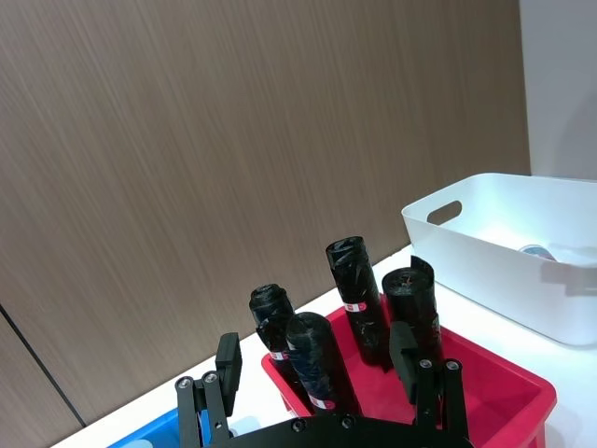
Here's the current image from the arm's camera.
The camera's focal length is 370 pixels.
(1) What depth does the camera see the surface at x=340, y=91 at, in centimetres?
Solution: 60.3 cm
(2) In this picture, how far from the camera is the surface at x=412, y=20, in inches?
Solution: 25.1 in
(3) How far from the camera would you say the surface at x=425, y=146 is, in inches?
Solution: 27.7 in
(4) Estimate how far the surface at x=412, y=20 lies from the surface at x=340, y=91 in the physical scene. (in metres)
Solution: 0.194 m
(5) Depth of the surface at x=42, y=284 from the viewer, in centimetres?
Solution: 46.5 cm
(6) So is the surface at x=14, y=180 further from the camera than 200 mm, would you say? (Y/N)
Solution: Y
